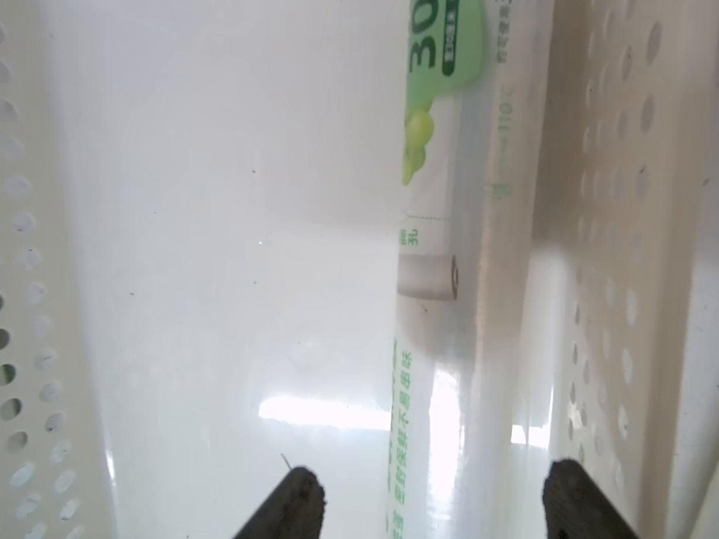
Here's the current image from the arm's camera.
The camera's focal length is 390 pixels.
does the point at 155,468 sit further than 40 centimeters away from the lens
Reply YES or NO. NO.
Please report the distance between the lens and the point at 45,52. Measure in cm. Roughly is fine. Roughly 19 centimeters.
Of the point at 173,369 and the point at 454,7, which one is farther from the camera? The point at 173,369.
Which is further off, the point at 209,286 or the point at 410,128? The point at 209,286.
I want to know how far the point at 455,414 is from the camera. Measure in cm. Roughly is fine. Roughly 13 centimeters.
